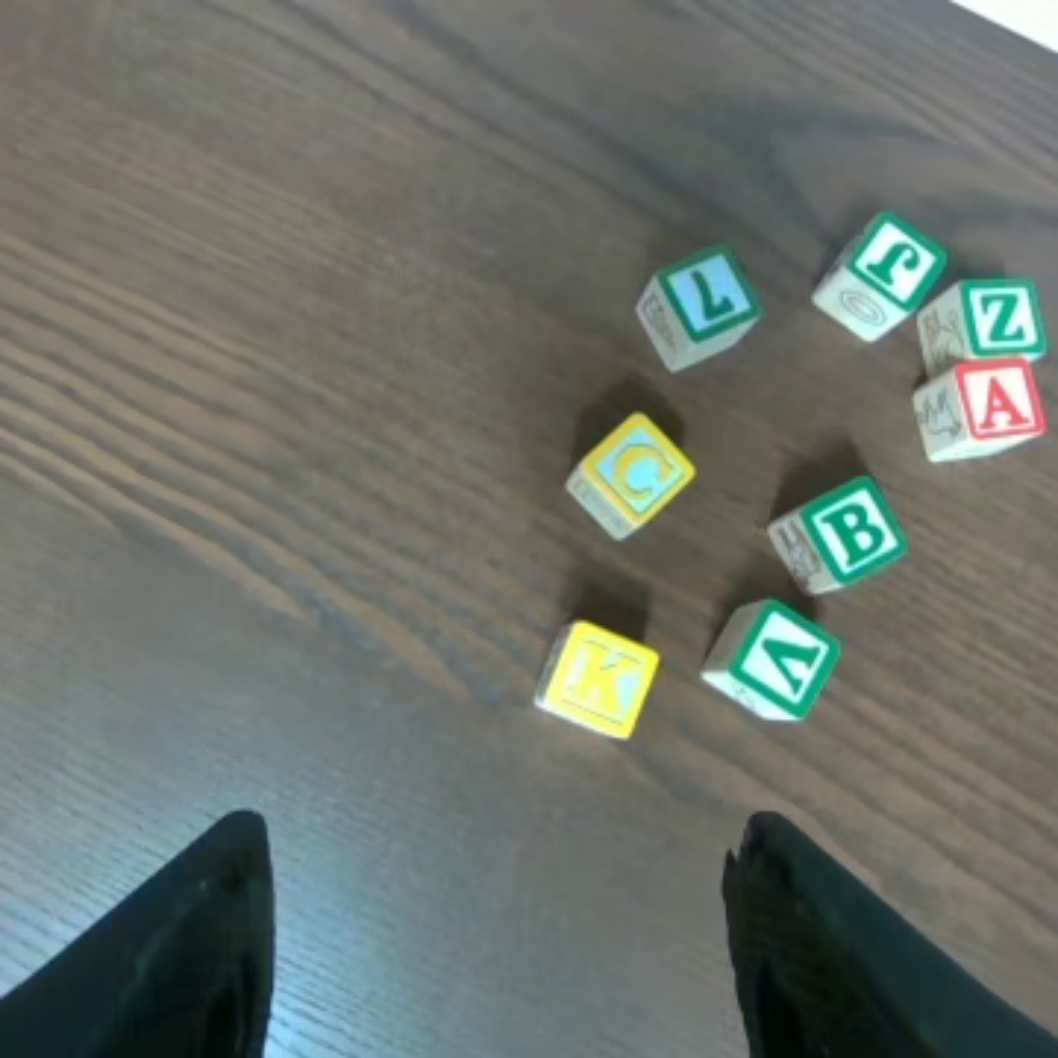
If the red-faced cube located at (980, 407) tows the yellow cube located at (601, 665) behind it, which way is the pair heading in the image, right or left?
right
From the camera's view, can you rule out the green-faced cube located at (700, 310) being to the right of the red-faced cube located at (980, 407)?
yes
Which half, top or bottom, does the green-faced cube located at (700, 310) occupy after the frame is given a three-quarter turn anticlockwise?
bottom
